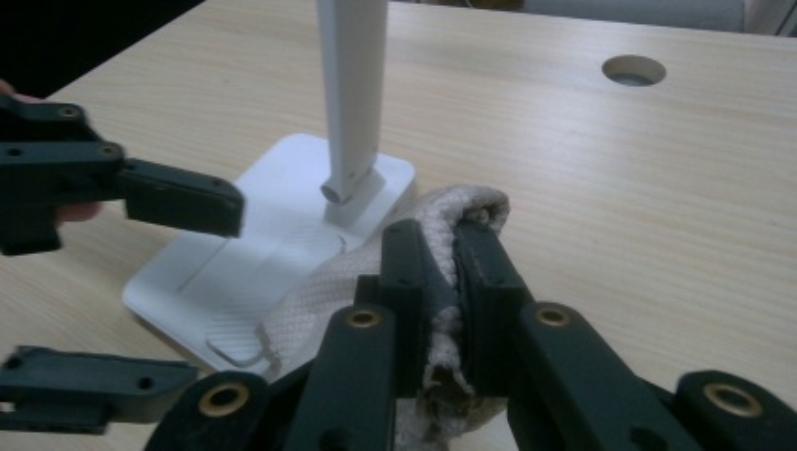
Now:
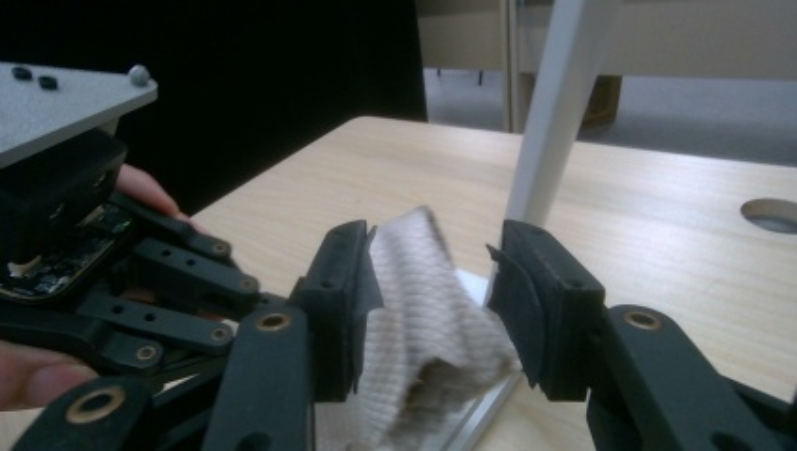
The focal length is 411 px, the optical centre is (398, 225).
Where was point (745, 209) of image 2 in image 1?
[606, 66]
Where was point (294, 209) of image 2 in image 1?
[152, 96]
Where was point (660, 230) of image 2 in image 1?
[530, 89]
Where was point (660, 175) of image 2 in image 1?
[537, 37]
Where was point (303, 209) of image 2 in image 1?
[163, 95]
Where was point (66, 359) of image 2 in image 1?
out of view
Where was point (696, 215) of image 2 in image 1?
[563, 73]
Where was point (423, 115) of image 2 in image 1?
out of view
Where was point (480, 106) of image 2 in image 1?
out of view
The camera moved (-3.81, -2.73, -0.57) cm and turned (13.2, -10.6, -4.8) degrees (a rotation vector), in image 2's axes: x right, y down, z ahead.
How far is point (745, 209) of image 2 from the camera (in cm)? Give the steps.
Match in image 1: (606, 66)
Lens distortion: small
With the camera's turn undone = (606, 66) rotated by (-13.2, 10.6, 4.8) degrees = (706, 177)
Shift in x = 706 − 745 = -39 px
Pixels from centre = 706 − 398 = 308 px
Depth = (focal length × move right − pixels from centre × move ahead) / shift = (411 × (-3.81) − 308 × (-0.57)) / (-39) = (-1565.91 − (-175.56)) / (-39) = -1390.35 / (-39) = 35.6 cm
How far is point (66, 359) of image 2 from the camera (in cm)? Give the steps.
Match in image 1: out of view, so can't triangulate
Estimated depth ≈ 13.1 cm
